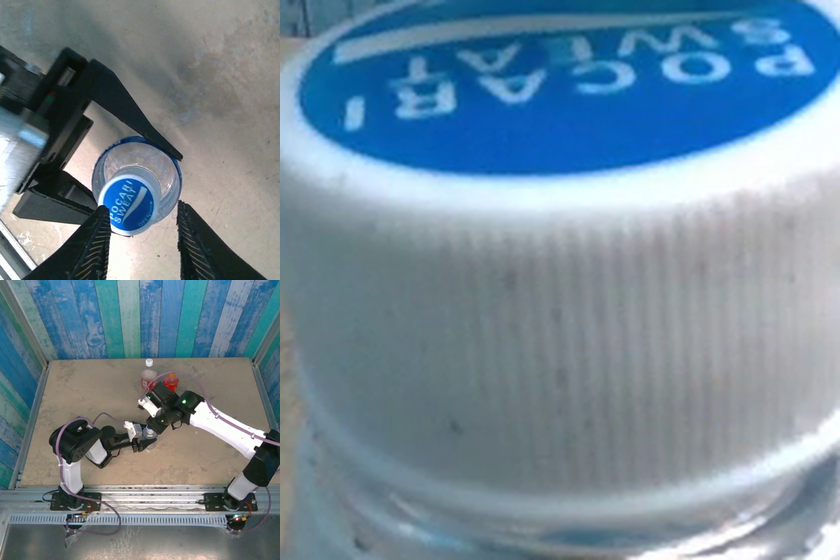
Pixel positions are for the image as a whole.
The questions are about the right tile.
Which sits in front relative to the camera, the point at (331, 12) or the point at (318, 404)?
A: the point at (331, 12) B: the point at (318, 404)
B
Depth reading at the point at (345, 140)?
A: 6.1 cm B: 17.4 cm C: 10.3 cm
A
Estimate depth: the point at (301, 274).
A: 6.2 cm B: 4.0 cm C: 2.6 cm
A
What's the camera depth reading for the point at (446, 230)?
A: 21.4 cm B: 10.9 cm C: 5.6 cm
C
